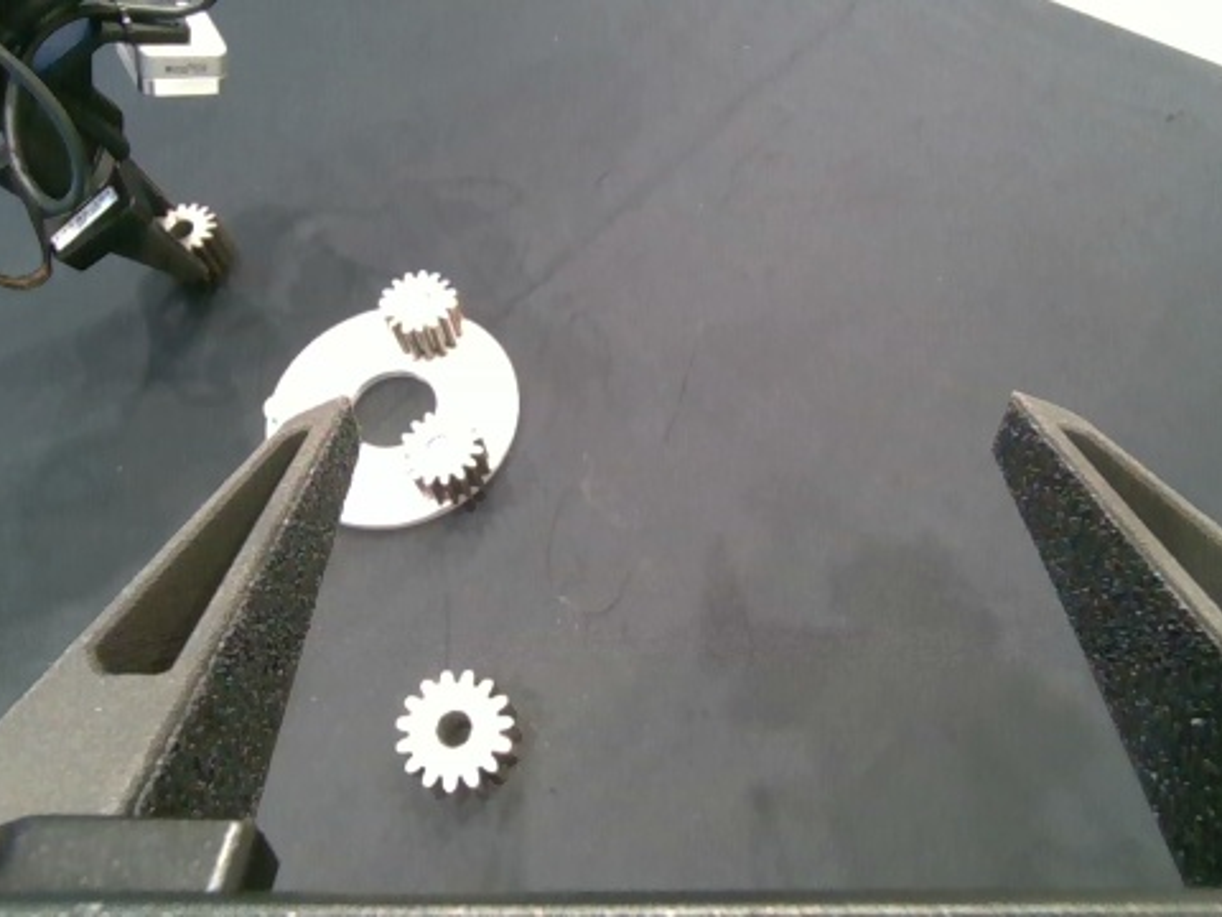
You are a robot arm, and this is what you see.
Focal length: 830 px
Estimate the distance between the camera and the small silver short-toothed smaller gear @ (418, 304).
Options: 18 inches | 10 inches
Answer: 18 inches
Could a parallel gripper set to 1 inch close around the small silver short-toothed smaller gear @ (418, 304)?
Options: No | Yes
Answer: No
